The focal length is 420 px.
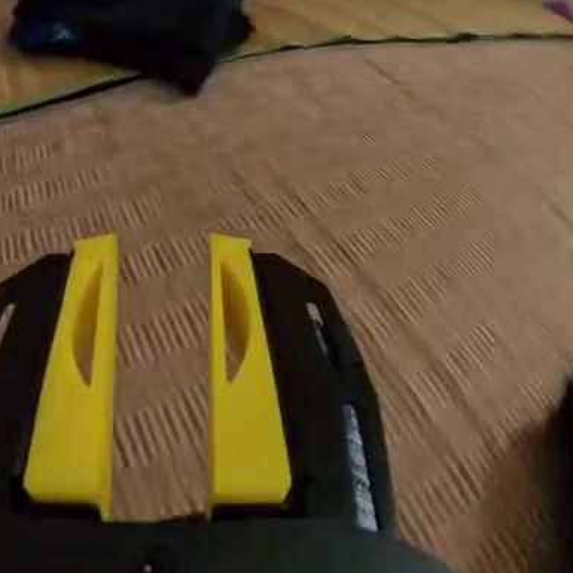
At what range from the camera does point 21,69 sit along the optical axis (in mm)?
532

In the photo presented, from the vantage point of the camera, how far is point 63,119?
0.464 metres

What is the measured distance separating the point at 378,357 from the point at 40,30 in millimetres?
699

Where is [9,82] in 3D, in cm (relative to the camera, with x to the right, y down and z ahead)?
(-41.7, -31.8, 50.4)

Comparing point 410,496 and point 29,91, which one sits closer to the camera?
point 410,496

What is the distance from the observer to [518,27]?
41.96 inches

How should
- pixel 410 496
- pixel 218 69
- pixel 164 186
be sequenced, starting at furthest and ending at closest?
1. pixel 218 69
2. pixel 164 186
3. pixel 410 496

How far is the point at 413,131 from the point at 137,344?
1.556 feet

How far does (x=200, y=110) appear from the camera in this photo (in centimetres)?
52.1

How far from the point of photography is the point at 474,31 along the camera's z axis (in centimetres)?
93.0

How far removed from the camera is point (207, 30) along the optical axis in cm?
54.6

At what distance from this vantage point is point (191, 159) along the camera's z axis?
1.503 ft

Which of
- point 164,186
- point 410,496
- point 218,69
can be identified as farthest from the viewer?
point 218,69

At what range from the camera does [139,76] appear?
554mm

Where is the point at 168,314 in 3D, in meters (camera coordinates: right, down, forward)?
(-0.095, 0.024, 0.334)

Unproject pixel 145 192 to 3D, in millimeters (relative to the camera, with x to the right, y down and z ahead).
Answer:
(-145, -97, 413)

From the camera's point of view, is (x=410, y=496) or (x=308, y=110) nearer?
(x=410, y=496)

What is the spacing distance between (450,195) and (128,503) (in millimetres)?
464

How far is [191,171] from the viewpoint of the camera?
1.462 feet

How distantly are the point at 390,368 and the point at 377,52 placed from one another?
0.636m

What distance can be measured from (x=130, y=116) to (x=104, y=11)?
0.733 ft

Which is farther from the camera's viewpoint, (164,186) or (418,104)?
(418,104)

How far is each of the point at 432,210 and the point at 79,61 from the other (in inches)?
22.47
